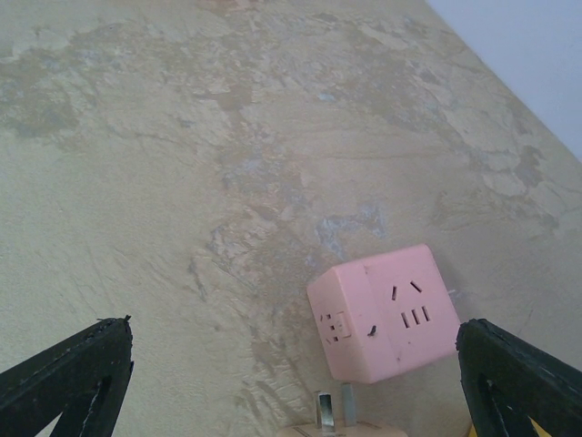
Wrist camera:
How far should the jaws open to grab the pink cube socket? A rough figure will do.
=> 78 millimetres
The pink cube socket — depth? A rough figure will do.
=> 178 millimetres
